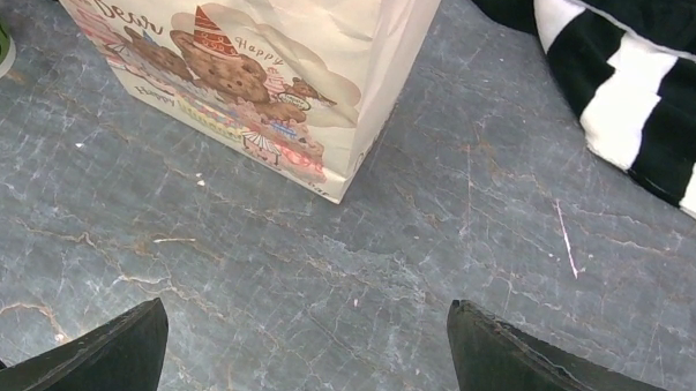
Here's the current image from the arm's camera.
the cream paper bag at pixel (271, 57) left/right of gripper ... left
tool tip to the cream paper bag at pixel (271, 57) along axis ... 15 cm
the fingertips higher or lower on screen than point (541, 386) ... higher
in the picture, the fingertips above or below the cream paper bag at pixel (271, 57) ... below
